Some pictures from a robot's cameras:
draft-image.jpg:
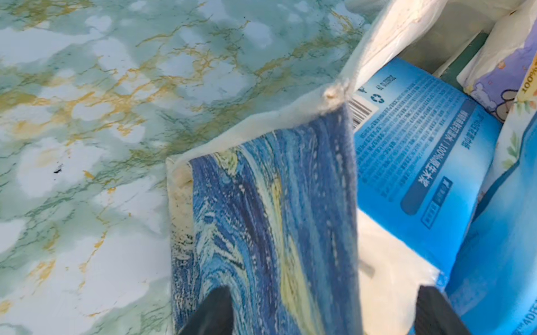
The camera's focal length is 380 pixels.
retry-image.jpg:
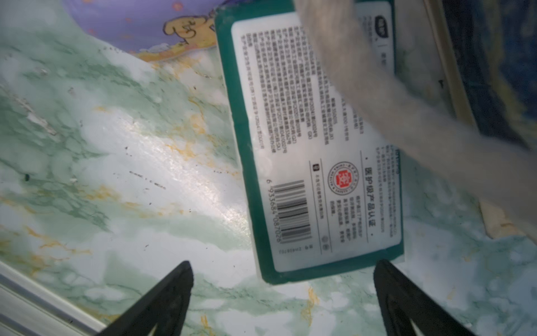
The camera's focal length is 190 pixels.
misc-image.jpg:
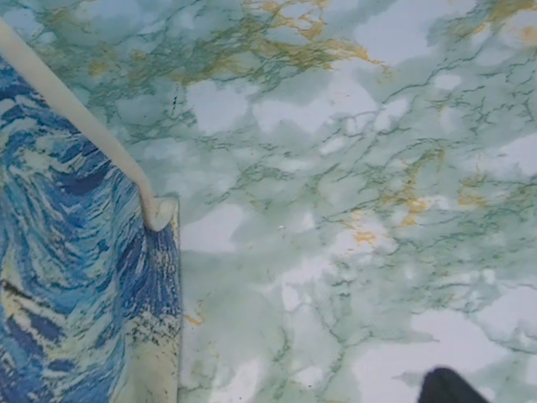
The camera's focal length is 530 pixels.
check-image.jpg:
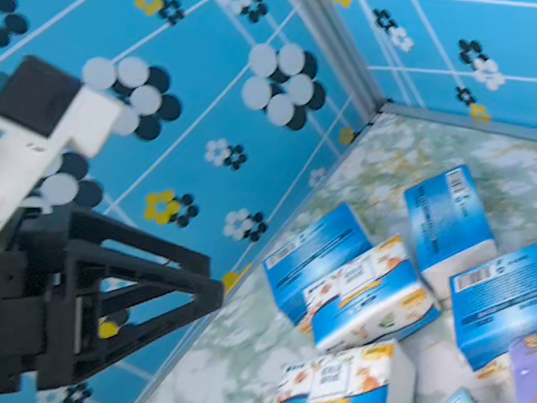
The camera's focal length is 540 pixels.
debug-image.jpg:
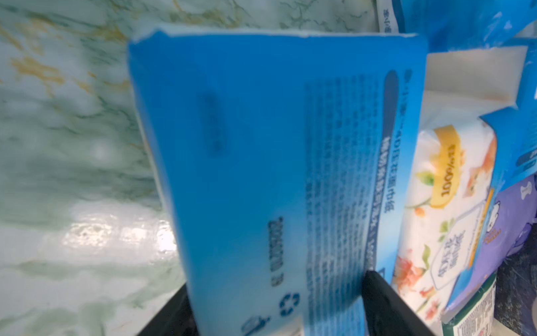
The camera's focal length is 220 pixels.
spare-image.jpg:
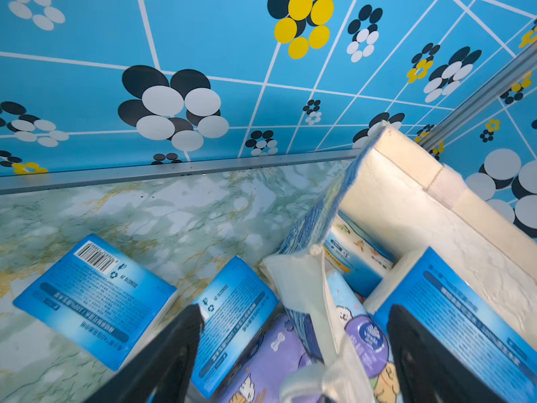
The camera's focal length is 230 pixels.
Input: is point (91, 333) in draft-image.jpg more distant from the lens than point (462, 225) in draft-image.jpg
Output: yep
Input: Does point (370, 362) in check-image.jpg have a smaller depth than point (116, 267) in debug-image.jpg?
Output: nope
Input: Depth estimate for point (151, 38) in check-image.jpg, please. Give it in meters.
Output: approximately 0.824 m
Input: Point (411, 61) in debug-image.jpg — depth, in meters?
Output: approximately 0.071 m
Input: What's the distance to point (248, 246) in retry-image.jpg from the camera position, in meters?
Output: approximately 0.163 m
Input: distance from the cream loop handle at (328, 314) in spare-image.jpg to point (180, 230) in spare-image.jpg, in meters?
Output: approximately 0.309 m
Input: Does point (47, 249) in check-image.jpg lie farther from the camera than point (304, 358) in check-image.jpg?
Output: nope
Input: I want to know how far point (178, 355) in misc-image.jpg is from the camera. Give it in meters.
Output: approximately 0.341 m
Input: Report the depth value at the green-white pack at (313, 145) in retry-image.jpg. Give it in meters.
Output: approximately 0.094 m
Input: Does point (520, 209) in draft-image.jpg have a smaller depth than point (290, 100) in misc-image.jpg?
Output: yep
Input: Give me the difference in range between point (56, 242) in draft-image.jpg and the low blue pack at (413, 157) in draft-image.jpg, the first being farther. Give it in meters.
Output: approximately 0.158 m
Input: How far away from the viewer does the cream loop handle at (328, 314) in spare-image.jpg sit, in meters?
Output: approximately 0.168 m
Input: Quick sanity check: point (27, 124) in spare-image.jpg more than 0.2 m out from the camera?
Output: yep
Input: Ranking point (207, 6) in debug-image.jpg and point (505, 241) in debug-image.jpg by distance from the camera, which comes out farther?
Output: point (505, 241) in debug-image.jpg
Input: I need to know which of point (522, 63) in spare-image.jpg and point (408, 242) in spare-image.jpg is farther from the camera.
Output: point (522, 63) in spare-image.jpg
